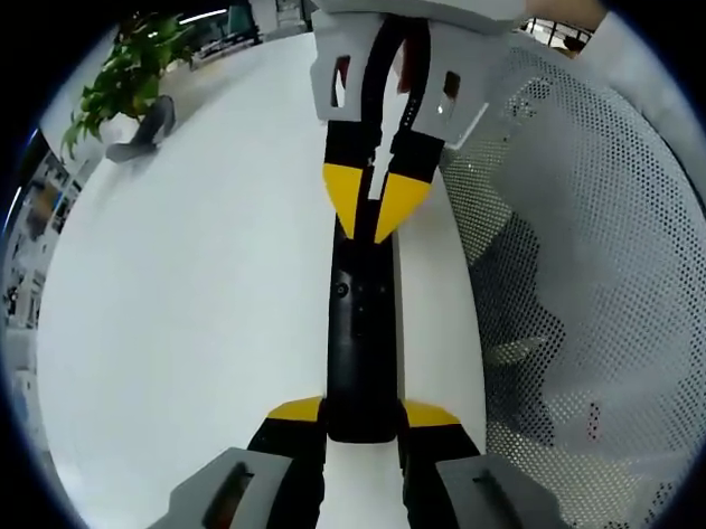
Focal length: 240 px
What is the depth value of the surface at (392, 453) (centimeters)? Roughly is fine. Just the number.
10
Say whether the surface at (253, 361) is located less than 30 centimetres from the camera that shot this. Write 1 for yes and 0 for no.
1
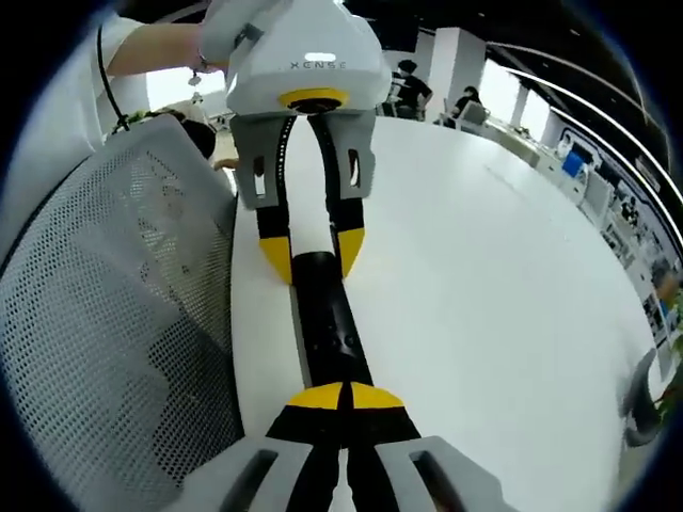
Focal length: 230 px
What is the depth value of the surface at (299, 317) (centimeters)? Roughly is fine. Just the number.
17
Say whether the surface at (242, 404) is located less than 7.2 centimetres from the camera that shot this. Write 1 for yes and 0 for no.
0
